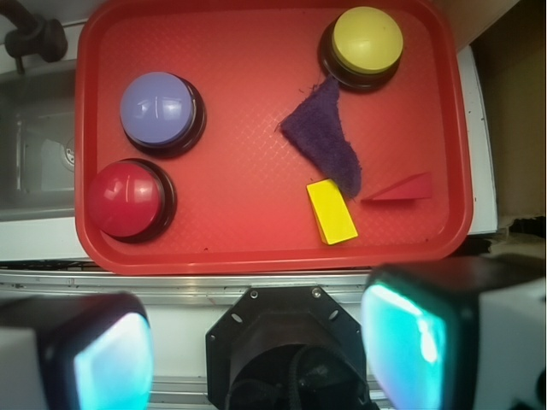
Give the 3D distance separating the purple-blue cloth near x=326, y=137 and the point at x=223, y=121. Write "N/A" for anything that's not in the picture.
roughly 105 mm
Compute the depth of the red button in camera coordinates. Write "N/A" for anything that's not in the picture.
roughly 254 mm
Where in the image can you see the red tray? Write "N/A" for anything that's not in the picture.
x=255, y=248
